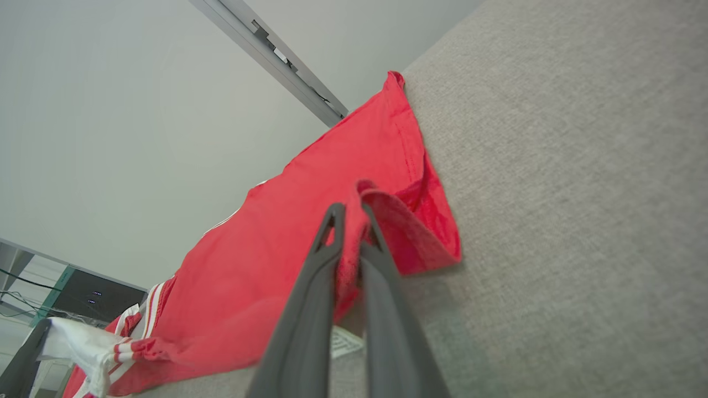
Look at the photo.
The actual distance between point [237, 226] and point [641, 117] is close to 37.6 centimeters.
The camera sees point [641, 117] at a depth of 11.3 centimeters.
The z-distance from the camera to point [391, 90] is 25.2 centimeters.
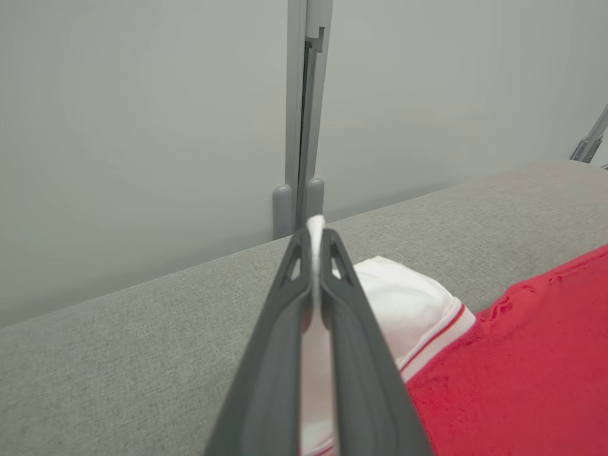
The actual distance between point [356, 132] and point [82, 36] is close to 42.1 centimeters.
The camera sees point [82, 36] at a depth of 34.0 centimeters.
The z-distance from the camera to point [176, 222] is 53.9 centimeters.
